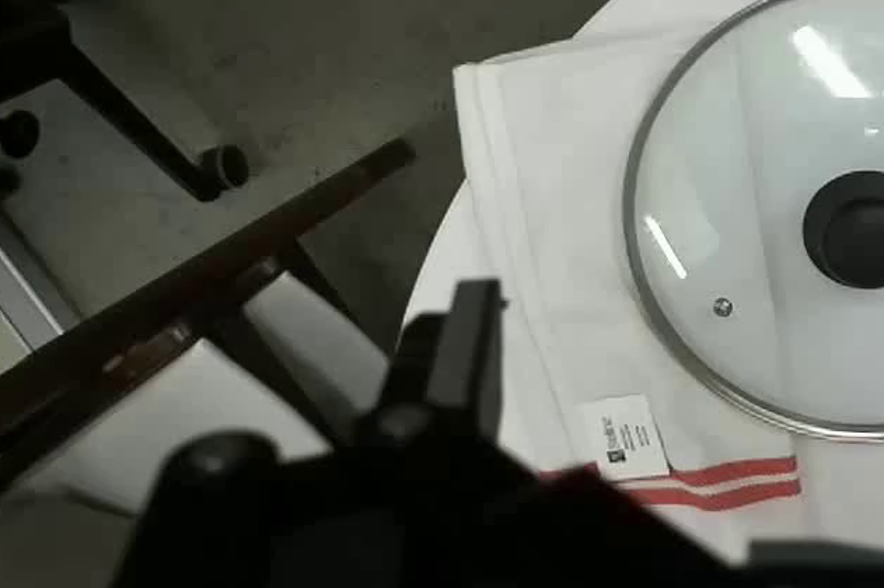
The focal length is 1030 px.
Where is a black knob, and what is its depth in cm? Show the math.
Location: (867, 223)
Opposite edges: (867, 171), (867, 287)
Span in pixels = 287 − 171 = 116 px
Actual span ≈ 5.5 cm
Depth = focal length × actual span ÷ span in pixels = 1030 × 5.5 ÷ 116 = 48.8 cm
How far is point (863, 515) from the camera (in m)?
0.579
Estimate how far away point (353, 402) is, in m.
1.030
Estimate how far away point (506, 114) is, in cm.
56.0
